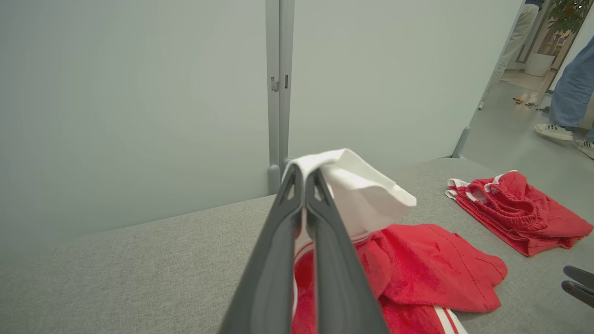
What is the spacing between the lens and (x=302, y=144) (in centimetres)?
71.5

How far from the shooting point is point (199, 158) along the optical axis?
1.930ft

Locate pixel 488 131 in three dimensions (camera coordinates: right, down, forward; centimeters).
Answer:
(146.9, -20.1, 167.9)

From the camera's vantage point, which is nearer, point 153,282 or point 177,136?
point 153,282

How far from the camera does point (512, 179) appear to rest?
1.262 ft

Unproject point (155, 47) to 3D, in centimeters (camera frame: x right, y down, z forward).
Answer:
(-27.3, -21.7, 43.7)

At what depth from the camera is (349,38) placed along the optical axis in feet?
1.97

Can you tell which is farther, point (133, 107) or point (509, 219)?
point (133, 107)

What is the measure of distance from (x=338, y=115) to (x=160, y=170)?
520mm

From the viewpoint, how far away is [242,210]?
0.36 metres

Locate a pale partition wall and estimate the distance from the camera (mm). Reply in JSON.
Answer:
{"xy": [139, 93], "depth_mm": 464}

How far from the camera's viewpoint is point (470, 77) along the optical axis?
2.895 feet

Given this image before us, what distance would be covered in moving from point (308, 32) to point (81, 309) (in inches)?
24.41

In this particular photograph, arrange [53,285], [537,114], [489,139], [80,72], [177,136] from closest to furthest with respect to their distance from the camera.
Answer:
[53,285] < [80,72] < [177,136] < [489,139] < [537,114]

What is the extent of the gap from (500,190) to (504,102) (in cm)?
289.8

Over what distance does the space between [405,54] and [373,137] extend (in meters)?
0.28

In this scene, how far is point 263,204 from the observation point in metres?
0.38

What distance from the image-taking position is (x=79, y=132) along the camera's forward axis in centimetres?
45.2
